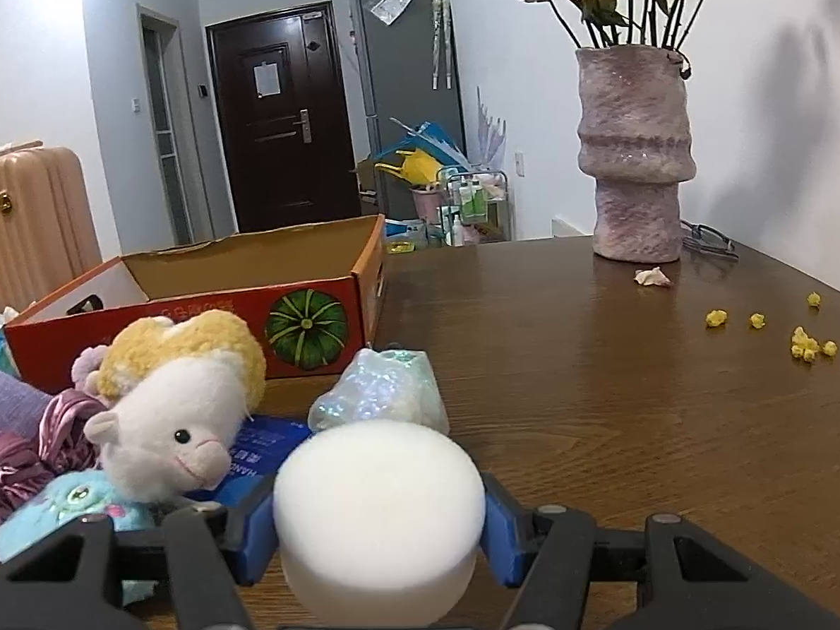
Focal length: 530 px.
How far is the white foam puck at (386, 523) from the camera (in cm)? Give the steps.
Actual size ≈ 4.8 cm
Edges: (274, 523), (484, 523)
Size in pixels = 484 - 274 = 210 px
Depth = focal length * actual size / size in pixels = 530 * 4.8 / 210 = 12.1 cm
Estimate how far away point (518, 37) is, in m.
1.446
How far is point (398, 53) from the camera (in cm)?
261.5
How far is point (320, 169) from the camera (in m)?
4.489
